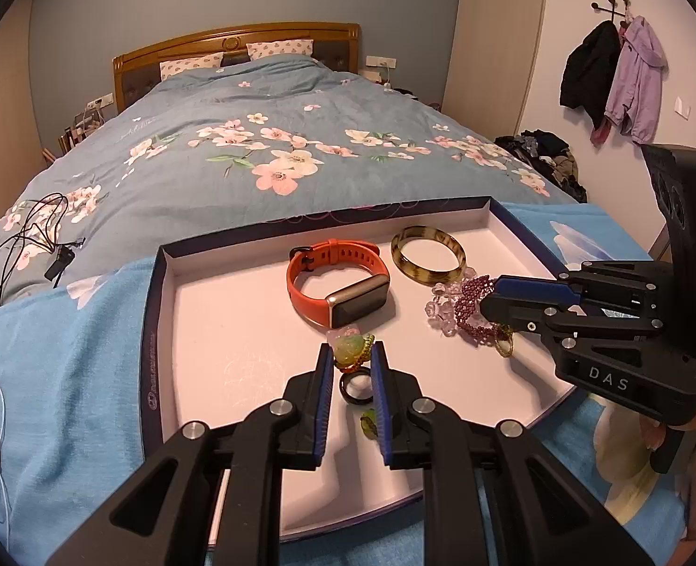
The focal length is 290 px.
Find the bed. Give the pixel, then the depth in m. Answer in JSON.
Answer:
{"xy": [235, 162], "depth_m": 0.414}

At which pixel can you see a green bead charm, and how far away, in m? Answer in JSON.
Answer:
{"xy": [349, 348], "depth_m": 0.125}

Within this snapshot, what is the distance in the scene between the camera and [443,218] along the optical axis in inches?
9.80

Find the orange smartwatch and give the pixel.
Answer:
[340,287]

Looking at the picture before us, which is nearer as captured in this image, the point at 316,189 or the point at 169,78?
the point at 316,189

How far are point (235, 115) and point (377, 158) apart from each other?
44.0 cm

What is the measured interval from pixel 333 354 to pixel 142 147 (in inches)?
29.55

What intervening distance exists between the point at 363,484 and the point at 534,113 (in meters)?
2.063

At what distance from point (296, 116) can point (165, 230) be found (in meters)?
0.630

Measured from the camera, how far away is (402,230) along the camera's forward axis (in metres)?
0.232

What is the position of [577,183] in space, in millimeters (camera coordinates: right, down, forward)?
(1281, -551, 1158)

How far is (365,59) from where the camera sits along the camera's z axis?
5.638ft

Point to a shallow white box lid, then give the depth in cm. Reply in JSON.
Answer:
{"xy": [159, 304], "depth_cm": 15.2}

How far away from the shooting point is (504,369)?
16.1 centimetres

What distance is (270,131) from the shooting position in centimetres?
61.4

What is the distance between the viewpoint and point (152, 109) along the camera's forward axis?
93.5 cm

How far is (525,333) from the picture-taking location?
181 mm

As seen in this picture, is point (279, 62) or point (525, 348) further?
point (279, 62)

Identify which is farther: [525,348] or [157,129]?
[157,129]

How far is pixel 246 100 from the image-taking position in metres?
0.889

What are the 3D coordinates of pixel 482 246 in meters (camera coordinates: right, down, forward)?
(0.125, -0.034, 0.246)
